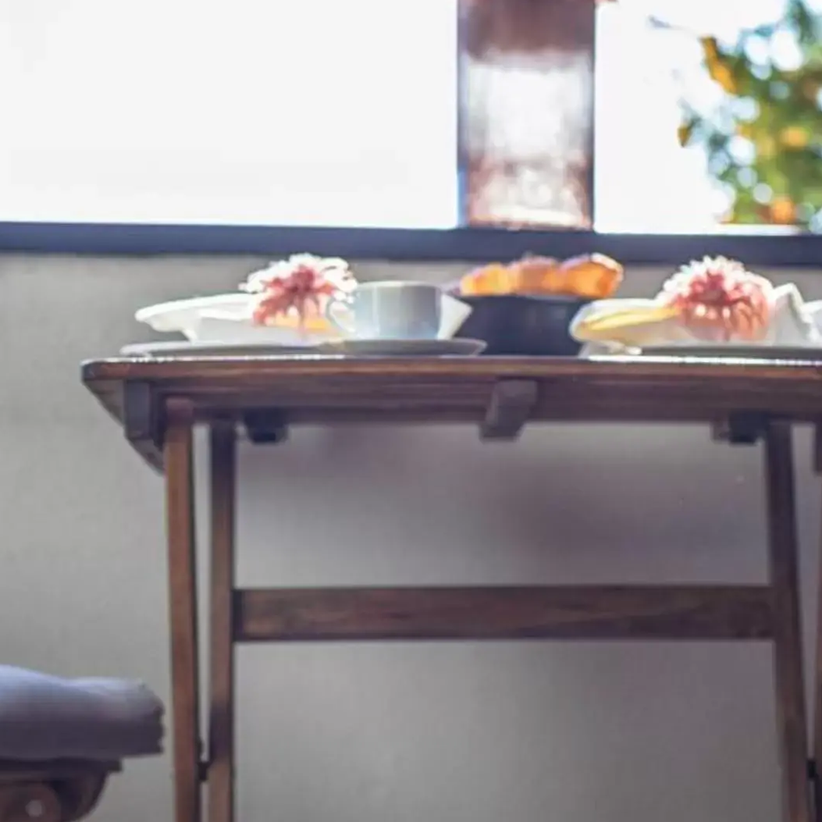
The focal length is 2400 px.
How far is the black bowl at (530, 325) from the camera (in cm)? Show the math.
Edges: (463, 302), (588, 302)
Actual span ~ 12.9 cm
Span in the image = 588 - 463 = 125 px
Distance = focal length * actual span / span in the image = 2400 * 12.9 / 125 = 247.7 cm
